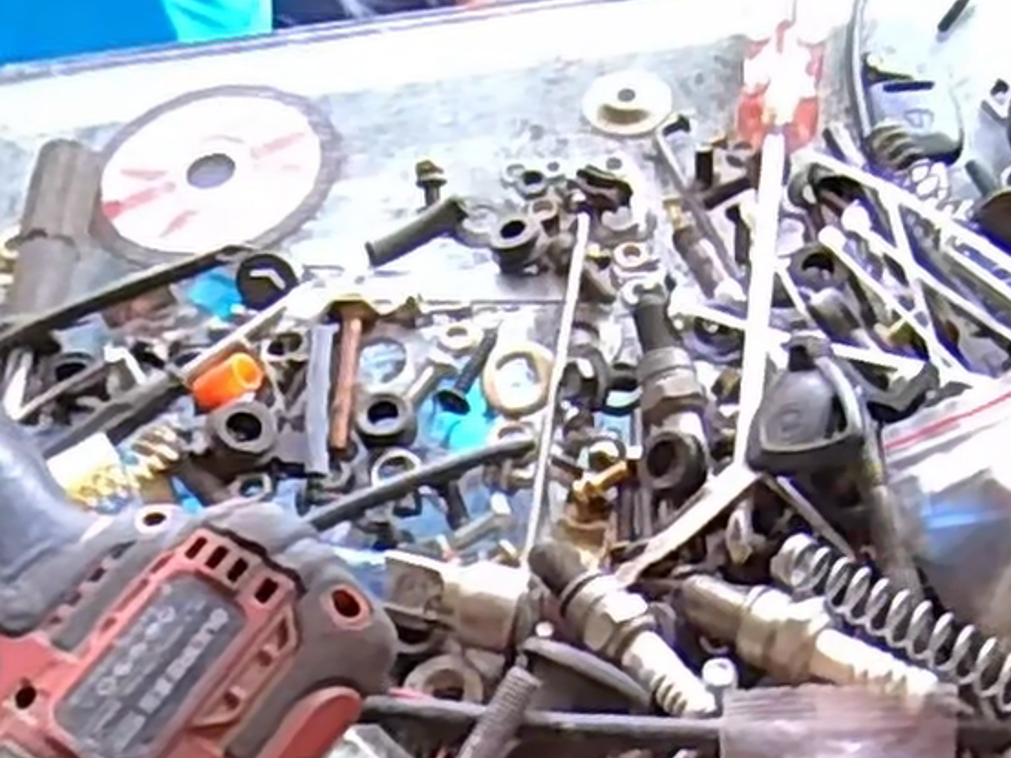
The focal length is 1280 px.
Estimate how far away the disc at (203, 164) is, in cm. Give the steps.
Edge pixels: (98, 185), (342, 153)
Actual span ≈ 7.6 cm
Span in the image = sqrt((342 - 98)^2 + (185 - 153)^2) = 246 px
Depth = focal length * actual span / span in the image = 1280 * 7.6 / 246 = 39.5 cm
